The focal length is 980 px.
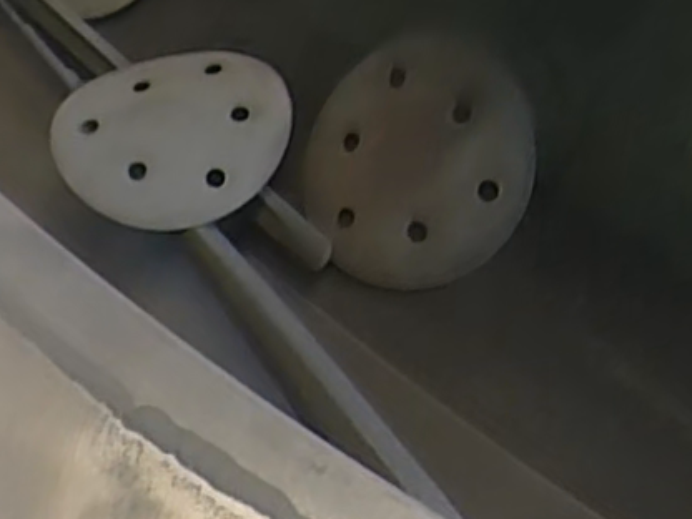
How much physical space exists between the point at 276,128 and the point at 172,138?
0.054m

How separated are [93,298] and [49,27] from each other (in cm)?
20.7

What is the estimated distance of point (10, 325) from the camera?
1.390ft

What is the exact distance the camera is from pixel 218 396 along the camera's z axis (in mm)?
421

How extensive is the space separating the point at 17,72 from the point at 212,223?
0.701ft

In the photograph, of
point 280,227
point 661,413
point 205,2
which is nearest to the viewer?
point 661,413

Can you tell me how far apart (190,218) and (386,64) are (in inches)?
4.93

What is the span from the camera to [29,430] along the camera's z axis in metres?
0.400

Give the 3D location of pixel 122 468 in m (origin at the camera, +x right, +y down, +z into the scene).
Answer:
(-0.090, 0.084, 0.393)

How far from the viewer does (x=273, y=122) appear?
1.652 feet

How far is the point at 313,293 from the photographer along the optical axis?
19.87 inches

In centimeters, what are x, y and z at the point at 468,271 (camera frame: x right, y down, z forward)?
(5.9, 0.6, 47.8)

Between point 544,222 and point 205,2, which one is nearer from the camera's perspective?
point 544,222

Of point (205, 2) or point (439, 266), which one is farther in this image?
point (205, 2)

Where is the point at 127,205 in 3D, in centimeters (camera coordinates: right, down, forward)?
(-10.8, -2.7, 48.2)

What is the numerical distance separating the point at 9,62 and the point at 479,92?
317mm

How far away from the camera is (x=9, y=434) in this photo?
39.9 cm

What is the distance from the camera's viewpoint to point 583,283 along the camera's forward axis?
1.502 ft

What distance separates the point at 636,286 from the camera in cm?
45.6

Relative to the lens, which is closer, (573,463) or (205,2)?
(573,463)

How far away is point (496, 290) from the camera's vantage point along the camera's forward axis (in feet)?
1.548

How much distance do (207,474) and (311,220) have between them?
161mm

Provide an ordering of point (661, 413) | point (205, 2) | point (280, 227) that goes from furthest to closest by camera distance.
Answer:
point (205, 2) > point (280, 227) > point (661, 413)
